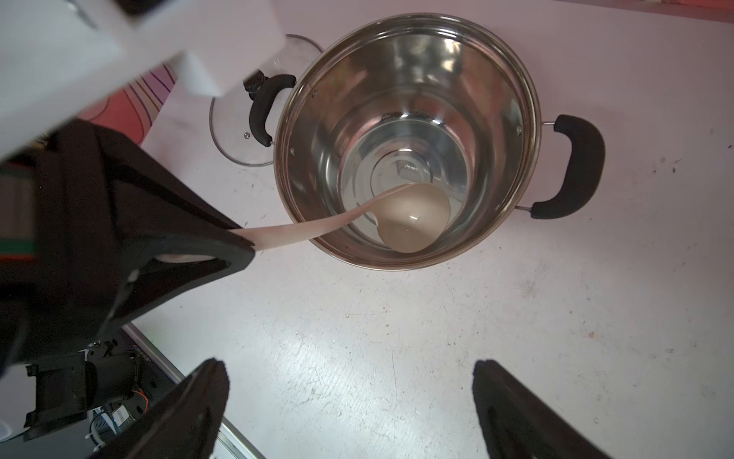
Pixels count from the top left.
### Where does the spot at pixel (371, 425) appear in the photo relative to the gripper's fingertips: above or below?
Below

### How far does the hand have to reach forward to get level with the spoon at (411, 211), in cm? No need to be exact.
22 centimetres

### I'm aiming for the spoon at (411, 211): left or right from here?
Right

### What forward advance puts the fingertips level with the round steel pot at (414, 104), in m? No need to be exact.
0.33 metres

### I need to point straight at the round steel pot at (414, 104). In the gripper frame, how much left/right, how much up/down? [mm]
Right by 80 millimetres, up by 73 millimetres

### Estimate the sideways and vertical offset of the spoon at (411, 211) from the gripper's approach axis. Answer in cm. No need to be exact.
Right by 7 centimetres, down by 3 centimetres

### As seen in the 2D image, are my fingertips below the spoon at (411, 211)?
Yes

